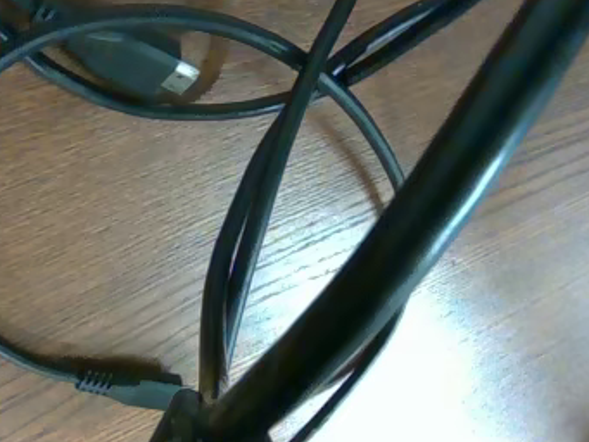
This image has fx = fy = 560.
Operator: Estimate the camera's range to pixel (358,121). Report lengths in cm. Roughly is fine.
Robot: 22
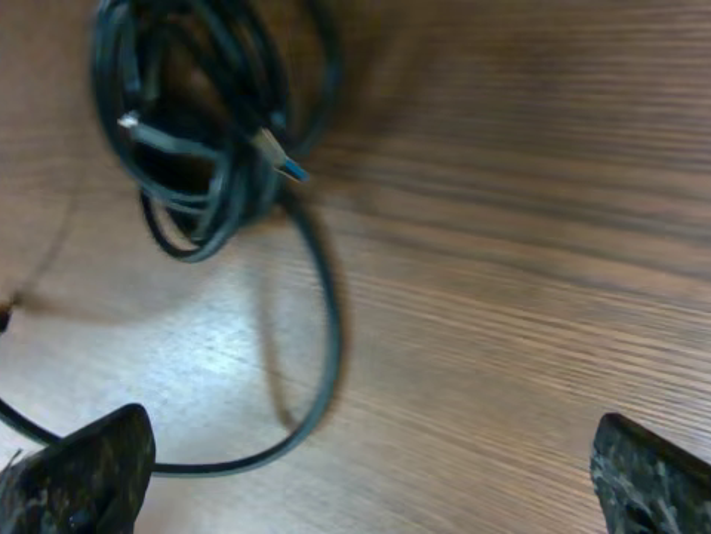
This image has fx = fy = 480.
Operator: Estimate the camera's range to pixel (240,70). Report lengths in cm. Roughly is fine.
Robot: 19
